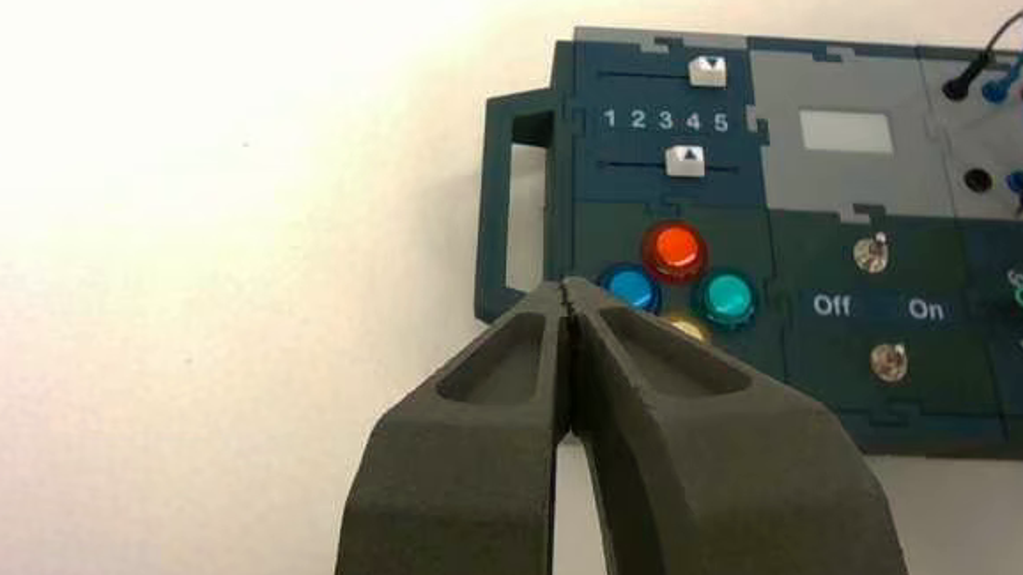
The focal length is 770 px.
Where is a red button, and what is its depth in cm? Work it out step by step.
Pixel: (673, 250)
Opposite edges: (652, 229), (698, 275)
Apparent size = √((698 − 652)² + (275 − 229)²) = 65 px
Real size ≈ 3.1 cm
Distance = focal length × real size ÷ apparent size = 770 × 3.1 ÷ 65 = 36.7 cm
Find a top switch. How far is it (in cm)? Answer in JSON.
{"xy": [705, 68], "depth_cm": 41.0}
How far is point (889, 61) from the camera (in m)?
0.435
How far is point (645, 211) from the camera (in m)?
0.388
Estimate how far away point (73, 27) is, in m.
0.531
